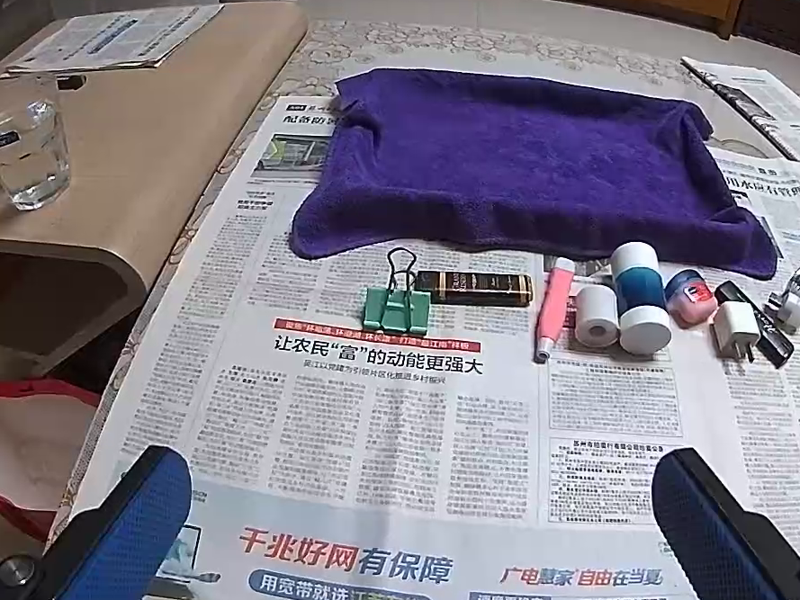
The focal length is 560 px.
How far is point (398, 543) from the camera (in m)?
0.268
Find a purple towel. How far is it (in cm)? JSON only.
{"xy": [482, 163], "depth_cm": 48.0}
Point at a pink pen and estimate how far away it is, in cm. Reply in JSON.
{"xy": [557, 289], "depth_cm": 37.5}
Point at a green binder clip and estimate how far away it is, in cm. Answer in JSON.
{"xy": [392, 308], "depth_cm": 36.2}
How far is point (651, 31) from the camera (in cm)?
191.5
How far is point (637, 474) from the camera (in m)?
0.297
